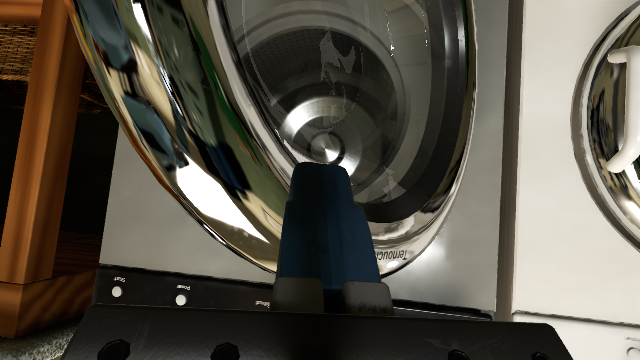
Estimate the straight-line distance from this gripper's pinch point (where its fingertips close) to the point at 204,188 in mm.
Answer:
57

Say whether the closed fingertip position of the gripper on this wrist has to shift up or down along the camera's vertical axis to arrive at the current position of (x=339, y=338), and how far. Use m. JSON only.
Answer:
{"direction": "down", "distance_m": 0.022}

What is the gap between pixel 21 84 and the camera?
0.936 metres

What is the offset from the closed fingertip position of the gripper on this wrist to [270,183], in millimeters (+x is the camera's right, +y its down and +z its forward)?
(-23, -7, 36)

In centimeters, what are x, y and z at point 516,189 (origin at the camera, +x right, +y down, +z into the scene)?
(28.8, 1.4, 48.3)

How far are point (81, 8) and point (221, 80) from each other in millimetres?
57

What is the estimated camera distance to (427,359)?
62 millimetres

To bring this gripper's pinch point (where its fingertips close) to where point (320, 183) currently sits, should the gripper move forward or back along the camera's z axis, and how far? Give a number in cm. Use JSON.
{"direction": "back", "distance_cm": 2.1}

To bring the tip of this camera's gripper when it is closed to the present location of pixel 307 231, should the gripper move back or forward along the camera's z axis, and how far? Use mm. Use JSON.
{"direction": "back", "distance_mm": 41}

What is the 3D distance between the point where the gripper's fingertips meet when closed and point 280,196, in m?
0.045

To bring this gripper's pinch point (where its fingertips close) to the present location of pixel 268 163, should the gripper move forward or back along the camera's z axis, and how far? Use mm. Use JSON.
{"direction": "forward", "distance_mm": 35}

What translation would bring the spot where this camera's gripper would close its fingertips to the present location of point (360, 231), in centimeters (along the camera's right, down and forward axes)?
(1.4, 0.6, -3.7)

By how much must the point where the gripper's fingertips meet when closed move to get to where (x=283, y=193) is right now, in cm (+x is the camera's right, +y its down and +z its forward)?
(-1.7, -0.1, 4.3)

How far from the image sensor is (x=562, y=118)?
0.482 meters

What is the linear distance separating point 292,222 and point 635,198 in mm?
528

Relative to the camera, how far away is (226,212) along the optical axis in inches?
6.39

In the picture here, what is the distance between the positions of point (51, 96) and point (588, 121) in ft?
2.627

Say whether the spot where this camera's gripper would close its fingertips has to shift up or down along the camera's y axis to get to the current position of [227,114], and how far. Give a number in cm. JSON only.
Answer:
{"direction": "up", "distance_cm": 3.8}

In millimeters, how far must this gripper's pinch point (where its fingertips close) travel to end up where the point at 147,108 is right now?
80

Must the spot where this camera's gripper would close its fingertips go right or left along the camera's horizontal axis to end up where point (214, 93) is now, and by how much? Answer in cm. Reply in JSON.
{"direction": "left", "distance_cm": 4.4}
